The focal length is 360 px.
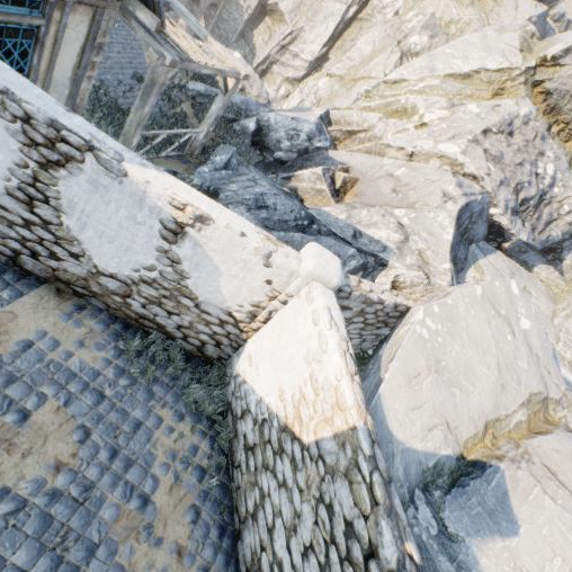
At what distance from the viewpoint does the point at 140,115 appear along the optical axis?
8.11 meters

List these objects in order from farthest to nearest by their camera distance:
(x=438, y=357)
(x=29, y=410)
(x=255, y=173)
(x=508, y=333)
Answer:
(x=255, y=173)
(x=508, y=333)
(x=438, y=357)
(x=29, y=410)

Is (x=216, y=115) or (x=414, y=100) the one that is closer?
(x=216, y=115)

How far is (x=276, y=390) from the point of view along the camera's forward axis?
19.0ft

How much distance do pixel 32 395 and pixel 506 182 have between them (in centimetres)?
1499

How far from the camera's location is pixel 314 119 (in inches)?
545

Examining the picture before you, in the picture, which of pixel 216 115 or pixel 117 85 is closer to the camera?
pixel 216 115

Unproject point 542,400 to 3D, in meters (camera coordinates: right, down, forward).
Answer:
(4.89, 2.16, 6.70)

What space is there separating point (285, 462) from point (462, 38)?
2511 centimetres

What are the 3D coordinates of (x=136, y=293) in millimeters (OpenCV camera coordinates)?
(-2516, 104, 6306)

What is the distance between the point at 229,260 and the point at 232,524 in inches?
161

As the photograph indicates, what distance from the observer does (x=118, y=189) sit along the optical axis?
5013mm

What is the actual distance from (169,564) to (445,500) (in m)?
3.80

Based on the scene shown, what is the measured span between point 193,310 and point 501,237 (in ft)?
41.4

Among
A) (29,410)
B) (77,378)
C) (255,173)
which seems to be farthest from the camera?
(255,173)

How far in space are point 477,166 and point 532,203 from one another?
14.0ft

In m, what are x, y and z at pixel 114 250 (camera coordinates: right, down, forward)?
(-2.65, -0.57, 5.75)

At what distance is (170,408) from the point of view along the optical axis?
635 cm

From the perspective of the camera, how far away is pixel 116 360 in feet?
20.6

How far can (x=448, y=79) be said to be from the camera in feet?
64.5

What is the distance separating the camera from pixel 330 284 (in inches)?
222

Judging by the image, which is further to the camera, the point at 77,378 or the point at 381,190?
the point at 381,190

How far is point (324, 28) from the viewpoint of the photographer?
1111 inches
